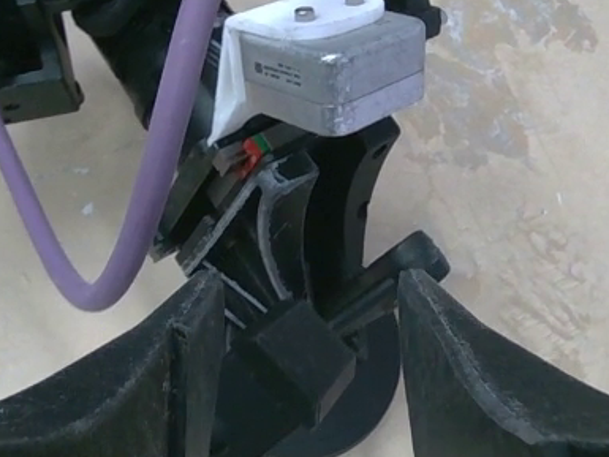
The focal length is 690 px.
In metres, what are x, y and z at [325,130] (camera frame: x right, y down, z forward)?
(0.006, -0.027, 0.187)

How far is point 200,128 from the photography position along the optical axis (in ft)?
0.823

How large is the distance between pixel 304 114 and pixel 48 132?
0.767 ft

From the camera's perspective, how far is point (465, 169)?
389mm

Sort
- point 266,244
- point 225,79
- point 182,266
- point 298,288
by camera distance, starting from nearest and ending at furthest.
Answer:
point 225,79 → point 266,244 → point 298,288 → point 182,266

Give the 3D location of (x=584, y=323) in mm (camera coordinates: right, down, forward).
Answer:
(155, 52, 377)

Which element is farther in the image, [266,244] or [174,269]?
[174,269]

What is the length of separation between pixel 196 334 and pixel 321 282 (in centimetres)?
17.6

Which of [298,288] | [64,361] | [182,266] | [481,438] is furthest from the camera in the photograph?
[64,361]

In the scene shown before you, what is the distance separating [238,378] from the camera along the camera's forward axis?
0.195 metres

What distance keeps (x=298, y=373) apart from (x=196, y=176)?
0.089 meters

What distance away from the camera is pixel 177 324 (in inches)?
4.26

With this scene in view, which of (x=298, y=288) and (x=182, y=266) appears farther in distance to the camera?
(x=182, y=266)

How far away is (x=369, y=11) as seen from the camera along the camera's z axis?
0.190m

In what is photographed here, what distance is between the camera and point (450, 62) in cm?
40.0

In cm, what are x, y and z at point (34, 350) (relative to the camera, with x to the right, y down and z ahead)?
(-13.8, 6.2, 35.5)

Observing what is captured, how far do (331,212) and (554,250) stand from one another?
17.0 centimetres

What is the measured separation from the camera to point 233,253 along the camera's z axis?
0.277 m

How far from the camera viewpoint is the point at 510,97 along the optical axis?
0.398 meters

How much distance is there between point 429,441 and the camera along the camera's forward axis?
114 mm

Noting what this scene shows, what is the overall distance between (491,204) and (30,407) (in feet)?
1.113

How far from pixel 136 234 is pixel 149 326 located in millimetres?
60

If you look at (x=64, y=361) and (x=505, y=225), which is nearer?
(x=64, y=361)
